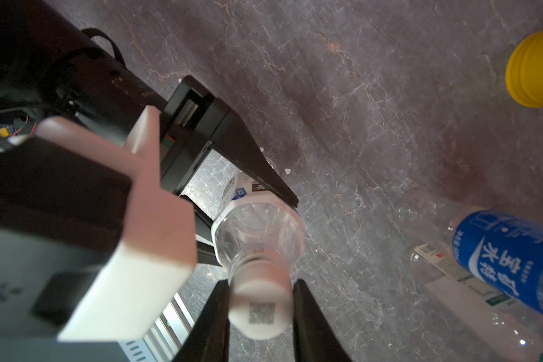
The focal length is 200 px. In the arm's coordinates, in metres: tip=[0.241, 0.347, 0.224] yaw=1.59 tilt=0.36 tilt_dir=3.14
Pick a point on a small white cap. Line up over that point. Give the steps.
Small white cap: at (261, 313)
Where the gripper would land: (261, 293)
Gap right in the picture: about 0.000 m
Gap up in the picture: about -0.002 m
Picture right, in the arm's axes = (cos(yaw), sin(yaw)) = (cos(1.59), sin(1.59)) = (-0.019, 1.000)
Picture up, in the arm's axes = (-sin(yaw), cos(yaw)) = (-1.000, -0.019)
Move = gap right * picture right + gap up * picture up = 0.000 * (-0.019, 1.000) + (-0.002) * (-1.000, -0.019) = (0.002, 0.000) m
New position = tip + move = (0.241, 0.347) + (0.002, 0.000) = (0.243, 0.347) m
Length of the move = sqrt(0.002^2 + 0.000^2) = 0.002 m
Lined up before moving (within 0.02 m)? 0.002 < 0.02, so yes
